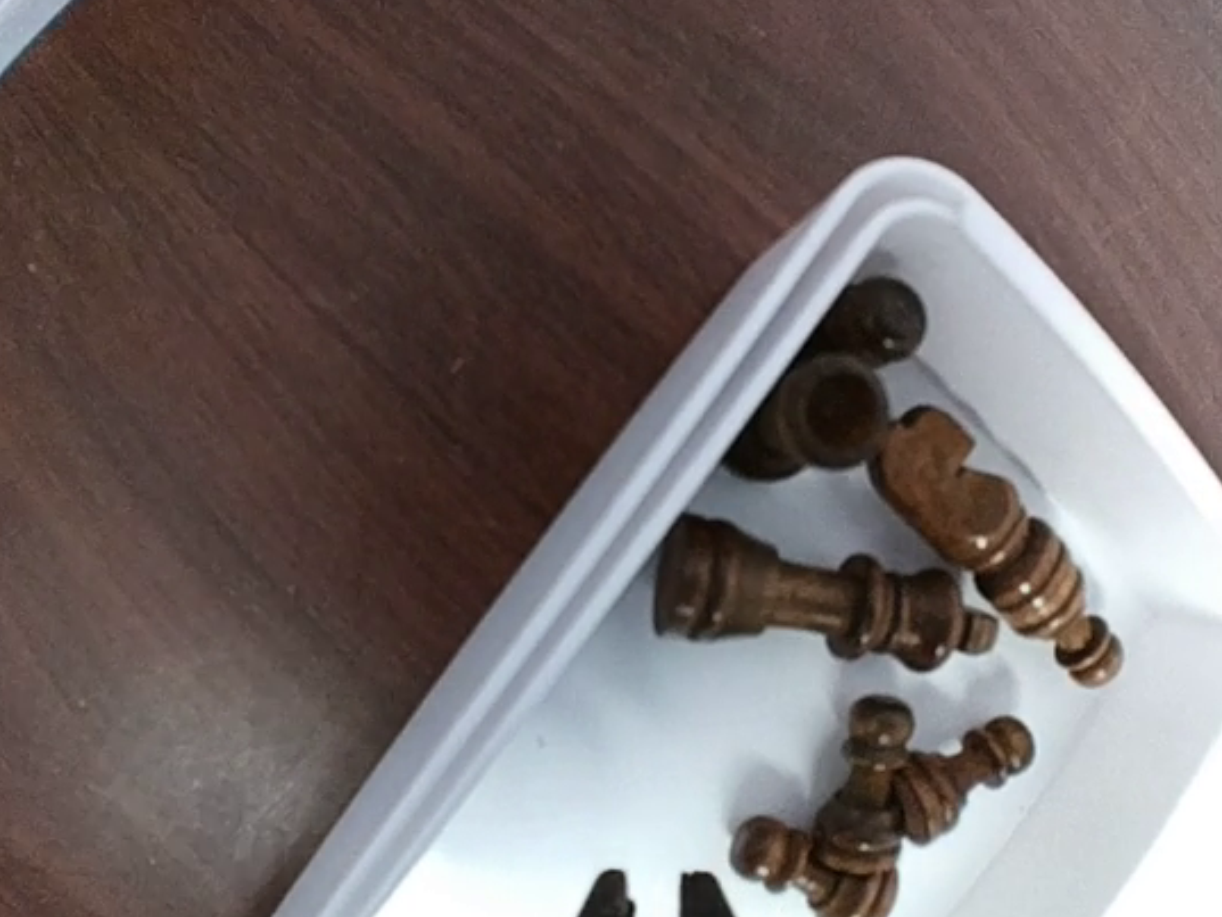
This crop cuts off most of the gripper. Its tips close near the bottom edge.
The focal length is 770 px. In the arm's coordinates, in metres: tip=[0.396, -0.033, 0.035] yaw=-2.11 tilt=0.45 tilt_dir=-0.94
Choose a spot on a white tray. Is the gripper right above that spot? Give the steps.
White tray: at (622, 763)
Spot straight below the gripper: (631, 831)
Error right in the image: about -0.001 m
Error up in the image: about 0.012 m
Image right, in the arm's axes = (cos(yaw), sin(yaw)) = (cos(-2.11), sin(-2.11)) = (-0.513, -0.858)
Image up, in the arm's axes = (-sin(yaw), cos(yaw)) = (0.858, -0.513)
Move = error right * image right + error up * image up = -0.001 * (-0.513, -0.858) + 0.012 * (0.858, -0.513) = (0.011, -0.005) m
New position = tip + move = (0.396, -0.033) + (0.011, -0.005) = (0.407, -0.038) m
Length of the move = sqrt(0.011^2 + (-0.005)^2) = 0.012 m
Lined up (within 0.02 m)? 0.012 < 0.02, so yes
